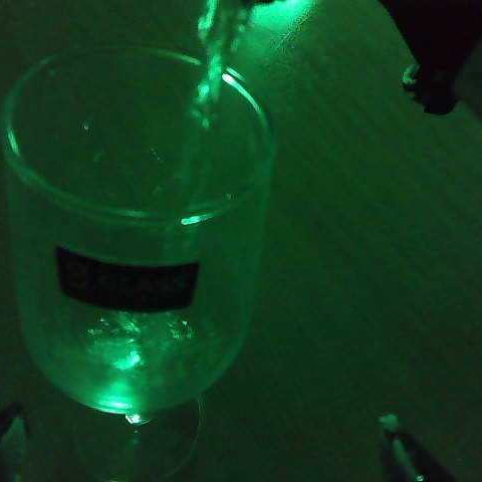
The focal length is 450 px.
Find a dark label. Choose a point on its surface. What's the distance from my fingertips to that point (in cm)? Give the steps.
Where the fingertips would meet: pixel (201, 424), depth ≈ 9.5 cm
Dark label: pixel (125, 279), depth ≈ 9.1 cm
Ahead = object depth - fingertip depth = 9.1 - 9.5 = -0.4 cm
Right of the fingertips ≈ -1.5 cm
Down from the fingertips ≈ -3.0 cm
Straight-line distance = sqrt(ahead^2 + right^2 + down^2) = sqrt((-0.4)^2 + (-1.5)^2 + (-3.0)^2) = 3.4 cm
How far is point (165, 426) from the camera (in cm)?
27.2
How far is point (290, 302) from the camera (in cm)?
33.6
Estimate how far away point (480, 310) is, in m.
0.36
